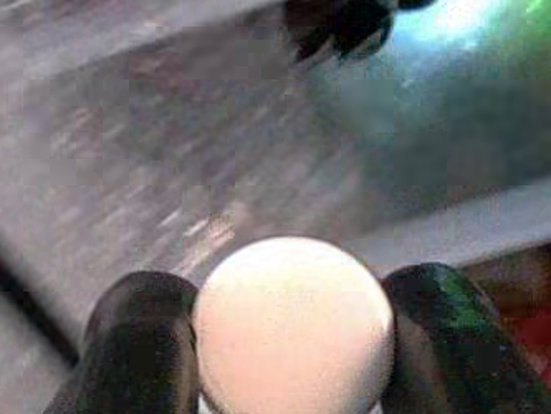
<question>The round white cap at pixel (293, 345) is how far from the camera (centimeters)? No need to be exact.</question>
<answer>Roughly 9 cm from the viewpoint.</answer>
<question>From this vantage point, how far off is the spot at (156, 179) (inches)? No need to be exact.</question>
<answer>The depth is 9 in.</answer>
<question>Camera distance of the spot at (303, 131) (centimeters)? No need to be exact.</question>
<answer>Somewhere near 26 cm.</answer>
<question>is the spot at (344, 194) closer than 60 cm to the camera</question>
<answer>yes</answer>
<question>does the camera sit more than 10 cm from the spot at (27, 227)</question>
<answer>yes</answer>
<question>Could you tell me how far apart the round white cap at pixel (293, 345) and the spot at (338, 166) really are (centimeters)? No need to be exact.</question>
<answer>It comes to 18 cm.</answer>
